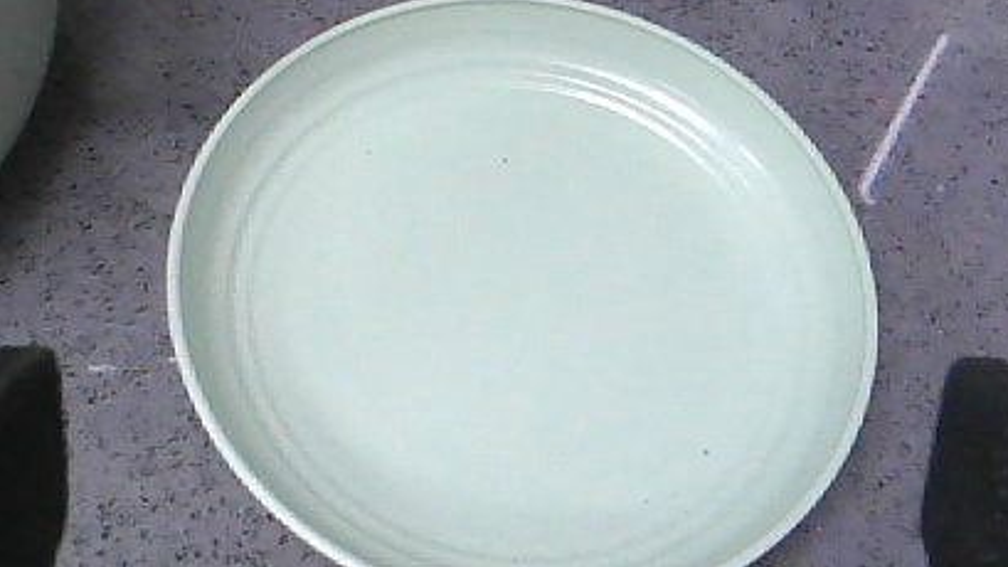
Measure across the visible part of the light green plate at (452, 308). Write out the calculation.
Actual span ≈ 19.2 cm
Endpoints: (171, 308), (873, 308)
Apparent span = 873 - 171 = 702 px
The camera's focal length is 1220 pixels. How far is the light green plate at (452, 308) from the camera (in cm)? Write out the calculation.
Depth = focal length × actual span / apparent span = 1220 × 19.2 / 702 = 33.4 cm
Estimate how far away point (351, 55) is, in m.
0.387
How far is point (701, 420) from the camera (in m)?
0.340
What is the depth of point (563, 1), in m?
0.403
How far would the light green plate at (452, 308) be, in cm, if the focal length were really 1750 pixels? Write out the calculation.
Depth = focal length × actual span / apparent span = 1750 × 19.2 / 702 = 47.9 cm
